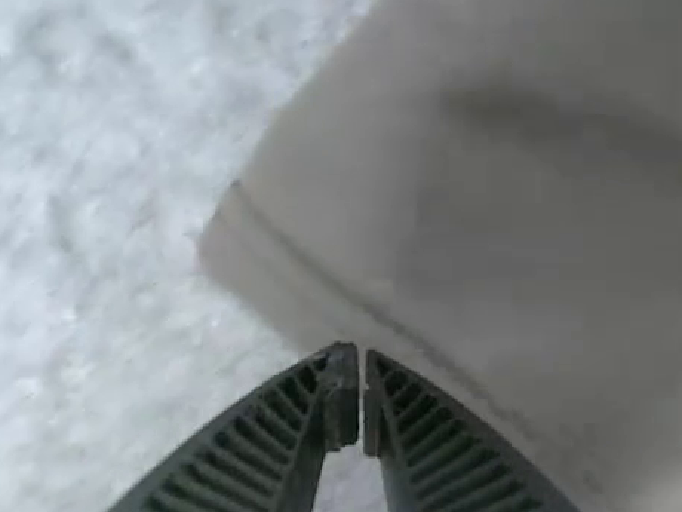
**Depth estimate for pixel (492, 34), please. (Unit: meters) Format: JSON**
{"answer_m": 0.177}

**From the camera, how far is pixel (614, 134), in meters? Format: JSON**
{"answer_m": 0.175}

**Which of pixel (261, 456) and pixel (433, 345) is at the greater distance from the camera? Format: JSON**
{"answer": "pixel (433, 345)"}

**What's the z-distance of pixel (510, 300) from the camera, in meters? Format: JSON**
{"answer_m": 0.182}

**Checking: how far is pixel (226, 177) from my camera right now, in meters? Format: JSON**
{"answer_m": 0.202}

